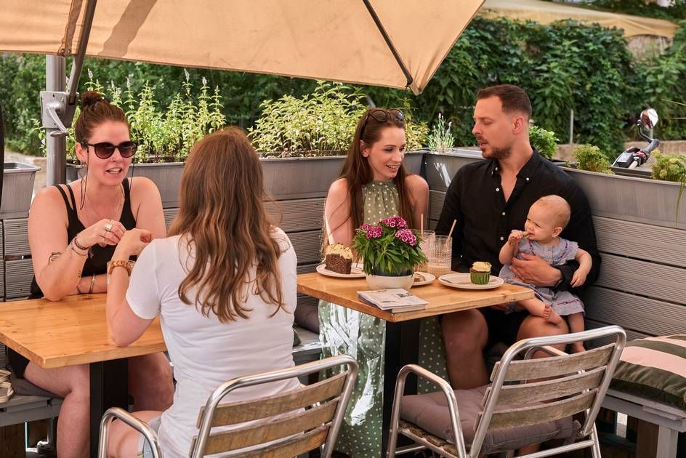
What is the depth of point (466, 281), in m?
3.45
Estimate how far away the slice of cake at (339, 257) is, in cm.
350.6
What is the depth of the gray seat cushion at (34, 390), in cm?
299.8
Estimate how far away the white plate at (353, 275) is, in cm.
352.5
